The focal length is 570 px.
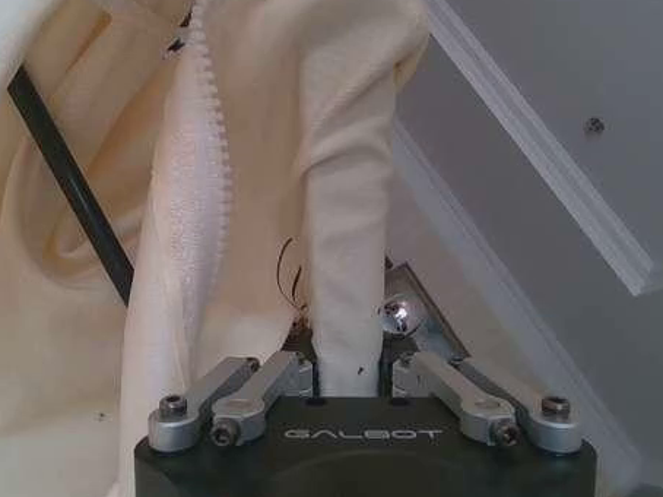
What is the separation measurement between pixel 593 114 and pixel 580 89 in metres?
0.122

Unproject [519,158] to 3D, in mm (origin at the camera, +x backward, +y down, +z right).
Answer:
(-2868, -455, 944)

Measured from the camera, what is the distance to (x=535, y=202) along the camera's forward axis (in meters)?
2.948

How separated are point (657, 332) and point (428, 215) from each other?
57.81 inches

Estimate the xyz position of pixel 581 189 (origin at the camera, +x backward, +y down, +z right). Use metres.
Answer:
(-2.723, -0.284, 1.192)

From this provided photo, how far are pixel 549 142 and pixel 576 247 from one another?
548 mm

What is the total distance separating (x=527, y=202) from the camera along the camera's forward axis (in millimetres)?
3013

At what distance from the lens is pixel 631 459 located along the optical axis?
11.252ft

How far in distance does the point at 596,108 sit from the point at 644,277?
828 mm

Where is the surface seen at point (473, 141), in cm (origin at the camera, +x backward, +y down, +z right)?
(-312.8, -59.4, 78.3)

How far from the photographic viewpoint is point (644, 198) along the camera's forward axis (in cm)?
247.2

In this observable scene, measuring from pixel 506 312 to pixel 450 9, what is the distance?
1.838 meters

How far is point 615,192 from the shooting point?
2.594m

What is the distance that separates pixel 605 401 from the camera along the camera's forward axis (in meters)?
3.441

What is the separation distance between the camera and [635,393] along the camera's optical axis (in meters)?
3.133

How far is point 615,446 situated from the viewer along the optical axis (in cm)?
344.6

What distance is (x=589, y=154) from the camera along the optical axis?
260.8 cm

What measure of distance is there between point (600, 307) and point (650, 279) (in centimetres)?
40.0
